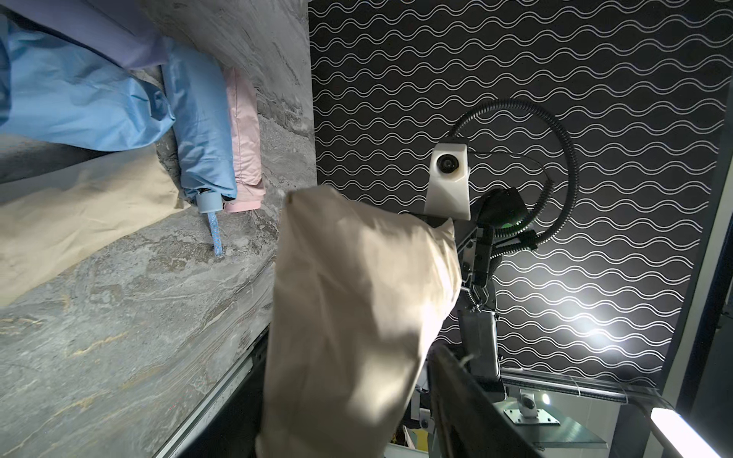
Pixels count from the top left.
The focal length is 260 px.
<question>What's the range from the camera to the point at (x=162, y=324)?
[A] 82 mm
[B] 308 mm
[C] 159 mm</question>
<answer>[B]</answer>
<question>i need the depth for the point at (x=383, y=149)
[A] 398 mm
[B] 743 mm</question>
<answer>[B]</answer>
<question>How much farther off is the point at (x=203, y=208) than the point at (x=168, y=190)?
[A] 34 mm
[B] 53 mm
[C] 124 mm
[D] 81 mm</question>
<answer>[B]</answer>
